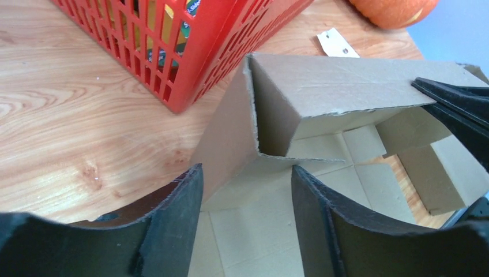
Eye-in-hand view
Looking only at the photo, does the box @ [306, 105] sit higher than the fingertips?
Yes.
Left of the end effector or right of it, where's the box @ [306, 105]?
Right, I think.
